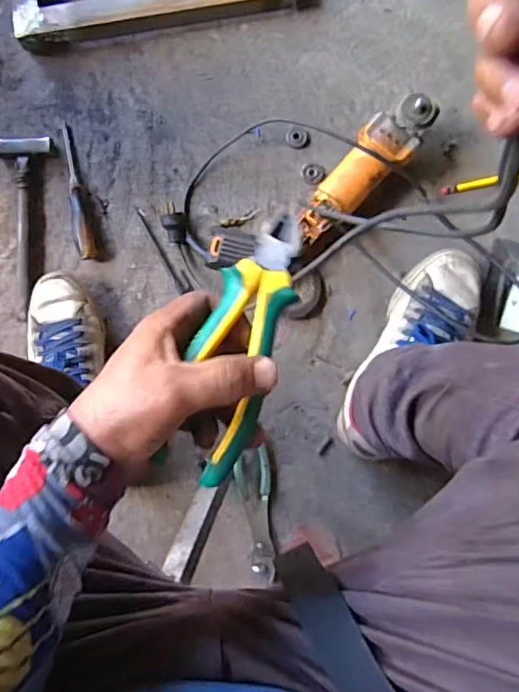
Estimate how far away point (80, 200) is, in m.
0.728
